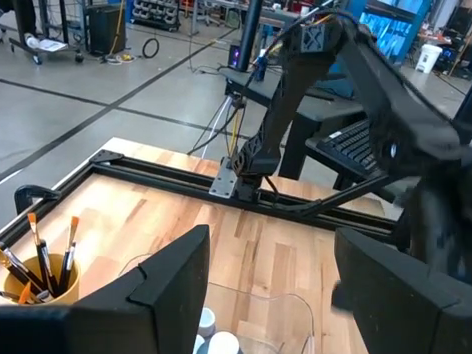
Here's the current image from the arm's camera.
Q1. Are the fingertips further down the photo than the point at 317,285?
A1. no

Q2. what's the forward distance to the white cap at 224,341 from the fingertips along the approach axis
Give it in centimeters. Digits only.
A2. 13.5

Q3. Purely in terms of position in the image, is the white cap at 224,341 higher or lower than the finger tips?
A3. lower

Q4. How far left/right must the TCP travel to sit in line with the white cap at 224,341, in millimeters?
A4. 29 to the left

